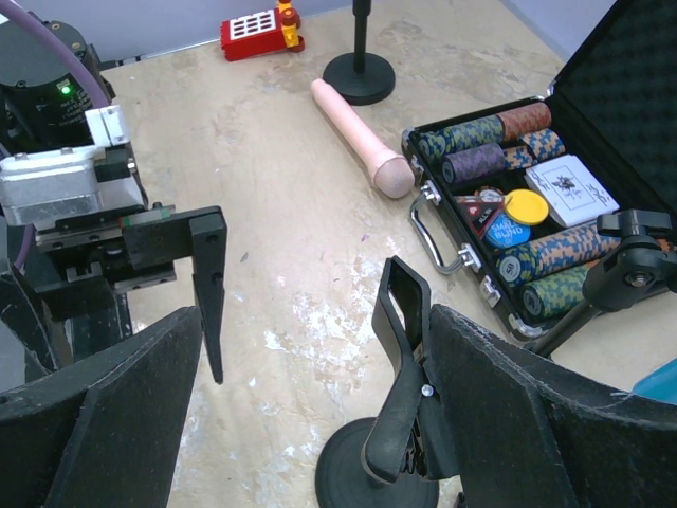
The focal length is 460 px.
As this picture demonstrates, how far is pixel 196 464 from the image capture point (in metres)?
0.42

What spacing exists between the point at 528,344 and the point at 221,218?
331 mm

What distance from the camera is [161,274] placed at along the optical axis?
0.33m

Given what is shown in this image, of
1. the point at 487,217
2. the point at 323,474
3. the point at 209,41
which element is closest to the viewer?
the point at 323,474

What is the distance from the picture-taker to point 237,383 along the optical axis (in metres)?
0.46

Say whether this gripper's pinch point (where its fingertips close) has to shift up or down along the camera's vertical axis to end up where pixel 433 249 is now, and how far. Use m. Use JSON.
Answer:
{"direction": "up", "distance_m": 0.033}

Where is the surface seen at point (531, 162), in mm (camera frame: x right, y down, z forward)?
(236, -112, 575)

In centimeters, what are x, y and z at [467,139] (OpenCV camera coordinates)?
(15.9, -14.3, 58.0)

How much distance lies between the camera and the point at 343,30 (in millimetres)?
778

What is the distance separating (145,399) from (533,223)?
513mm

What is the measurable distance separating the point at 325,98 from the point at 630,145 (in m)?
0.39

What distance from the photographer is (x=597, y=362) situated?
471 mm

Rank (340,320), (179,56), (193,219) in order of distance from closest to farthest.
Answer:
(193,219), (340,320), (179,56)

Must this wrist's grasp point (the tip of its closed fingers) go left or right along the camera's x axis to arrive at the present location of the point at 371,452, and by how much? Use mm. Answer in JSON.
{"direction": "right", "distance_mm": 19}

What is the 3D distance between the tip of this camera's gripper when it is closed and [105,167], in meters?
0.14

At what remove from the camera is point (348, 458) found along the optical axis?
0.41 metres

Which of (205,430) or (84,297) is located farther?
(205,430)

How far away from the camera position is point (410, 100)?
2.238 ft

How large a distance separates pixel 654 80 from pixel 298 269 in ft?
1.48

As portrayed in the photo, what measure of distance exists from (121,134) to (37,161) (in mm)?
40

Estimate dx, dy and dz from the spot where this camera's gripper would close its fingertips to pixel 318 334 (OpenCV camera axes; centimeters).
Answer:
(-1.3, 5.8, 33.9)

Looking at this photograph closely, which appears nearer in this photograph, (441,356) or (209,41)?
(441,356)

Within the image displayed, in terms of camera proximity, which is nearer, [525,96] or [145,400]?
[145,400]

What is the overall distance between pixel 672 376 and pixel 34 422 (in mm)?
329

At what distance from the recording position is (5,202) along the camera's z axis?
0.20m

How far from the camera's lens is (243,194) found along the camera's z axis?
0.59 meters

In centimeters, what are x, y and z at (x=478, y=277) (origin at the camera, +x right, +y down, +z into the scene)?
(15.2, 2.6, 50.8)
